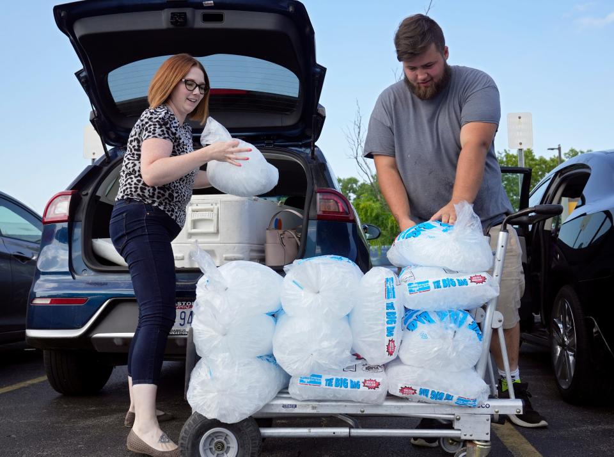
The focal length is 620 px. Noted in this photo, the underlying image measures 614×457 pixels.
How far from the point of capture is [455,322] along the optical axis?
2377 mm

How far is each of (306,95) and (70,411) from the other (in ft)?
7.95

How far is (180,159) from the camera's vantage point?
2.66 m

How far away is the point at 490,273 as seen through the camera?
2742 millimetres

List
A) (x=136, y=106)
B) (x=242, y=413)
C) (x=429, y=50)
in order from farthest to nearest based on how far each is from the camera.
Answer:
(x=136, y=106) > (x=429, y=50) > (x=242, y=413)

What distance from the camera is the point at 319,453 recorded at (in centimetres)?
292

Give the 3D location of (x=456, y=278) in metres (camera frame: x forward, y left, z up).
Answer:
(2.35, -0.57, -0.19)

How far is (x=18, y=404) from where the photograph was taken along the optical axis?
3.99m

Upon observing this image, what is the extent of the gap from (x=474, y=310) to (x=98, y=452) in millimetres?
1882

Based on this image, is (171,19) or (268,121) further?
(268,121)

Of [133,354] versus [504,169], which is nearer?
[133,354]

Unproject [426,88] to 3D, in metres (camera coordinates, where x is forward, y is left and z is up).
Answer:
(2.96, -0.57, 0.67)

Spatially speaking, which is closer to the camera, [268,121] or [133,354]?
[133,354]

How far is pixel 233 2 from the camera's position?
3322 mm

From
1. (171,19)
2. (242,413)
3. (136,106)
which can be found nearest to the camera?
(242,413)

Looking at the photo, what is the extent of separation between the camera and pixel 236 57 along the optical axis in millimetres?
3799

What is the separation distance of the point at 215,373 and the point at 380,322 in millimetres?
658

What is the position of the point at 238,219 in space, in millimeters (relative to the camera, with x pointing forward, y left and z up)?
(3756, 412, 56)

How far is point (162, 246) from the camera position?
9.42 ft

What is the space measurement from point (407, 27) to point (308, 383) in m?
1.62

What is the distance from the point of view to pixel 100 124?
13.2ft

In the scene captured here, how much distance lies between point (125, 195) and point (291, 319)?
3.51 feet

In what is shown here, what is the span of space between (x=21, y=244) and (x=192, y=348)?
12.1 ft
